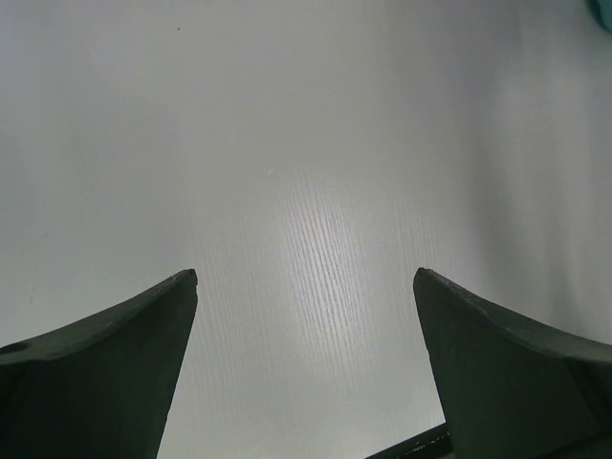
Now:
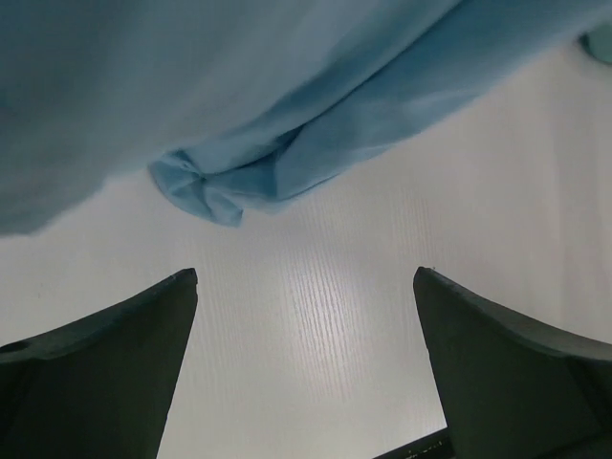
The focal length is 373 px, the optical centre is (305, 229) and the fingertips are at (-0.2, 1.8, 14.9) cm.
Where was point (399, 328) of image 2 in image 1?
[403, 322]
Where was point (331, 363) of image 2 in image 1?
[335, 358]
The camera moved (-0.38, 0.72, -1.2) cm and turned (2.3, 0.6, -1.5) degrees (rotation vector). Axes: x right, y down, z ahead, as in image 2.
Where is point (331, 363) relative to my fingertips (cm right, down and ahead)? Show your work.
Match in image 1: (335, 358)
Lens distortion: small, but the shift is too small to rely on once the turn is undone
Estimated depth ≈ 34.7 cm
Right of the camera = (x − centre x) × depth ÷ focal length = (331 − 305) × 34.7 ÷ 373 = 2.4 cm
Down from the camera = (y − centre y) × depth ÷ focal length = (363 − 229) × 34.7 ÷ 373 = 12.5 cm
From the fingertips = (right, down, depth) − fingertips = (2.4, 12.5, 34.7) − (-0.2, 1.8, 14.9) = (2.6, 10.7, 19.8) cm
Between the fingers? no
